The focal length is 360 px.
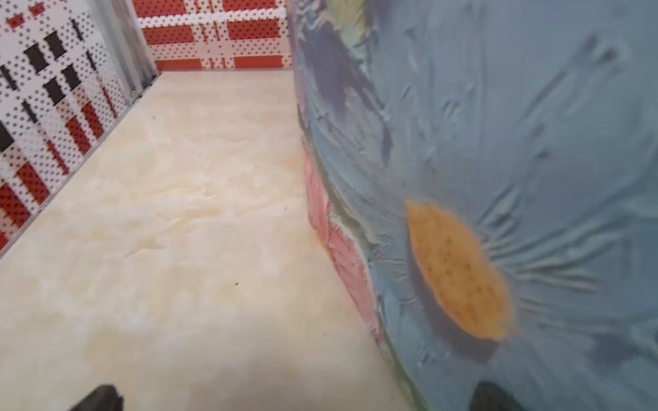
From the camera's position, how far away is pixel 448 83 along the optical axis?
0.233ft

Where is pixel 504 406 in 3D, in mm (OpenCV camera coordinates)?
(39, 43, 87)

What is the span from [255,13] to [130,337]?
37.7 cm

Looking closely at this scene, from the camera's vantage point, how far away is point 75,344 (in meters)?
0.199

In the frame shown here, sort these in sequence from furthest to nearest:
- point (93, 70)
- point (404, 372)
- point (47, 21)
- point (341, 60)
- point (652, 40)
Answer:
point (93, 70) → point (47, 21) → point (404, 372) → point (341, 60) → point (652, 40)

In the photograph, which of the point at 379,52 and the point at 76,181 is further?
the point at 76,181

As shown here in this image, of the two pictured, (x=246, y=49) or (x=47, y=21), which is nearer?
(x=47, y=21)

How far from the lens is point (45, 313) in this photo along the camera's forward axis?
0.214 metres

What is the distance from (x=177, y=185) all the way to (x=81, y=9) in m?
0.267

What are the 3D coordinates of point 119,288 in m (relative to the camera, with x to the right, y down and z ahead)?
(-0.138, 0.052, 0.225)

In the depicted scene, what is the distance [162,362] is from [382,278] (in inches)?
5.25

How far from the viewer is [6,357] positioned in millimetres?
194

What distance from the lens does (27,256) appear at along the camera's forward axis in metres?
0.245

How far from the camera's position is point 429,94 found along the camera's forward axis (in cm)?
7.7

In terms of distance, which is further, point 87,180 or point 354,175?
point 87,180

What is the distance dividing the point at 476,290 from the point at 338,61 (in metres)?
0.072

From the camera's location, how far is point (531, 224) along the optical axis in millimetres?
66

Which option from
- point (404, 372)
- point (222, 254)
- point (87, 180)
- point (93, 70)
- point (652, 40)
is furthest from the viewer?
point (93, 70)

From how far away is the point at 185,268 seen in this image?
23.5 centimetres

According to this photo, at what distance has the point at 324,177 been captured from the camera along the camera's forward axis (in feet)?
0.585

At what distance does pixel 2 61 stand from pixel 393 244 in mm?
388

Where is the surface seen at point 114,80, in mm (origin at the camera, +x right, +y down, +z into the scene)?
(-281, -153, 442)

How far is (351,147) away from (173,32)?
43.4 centimetres
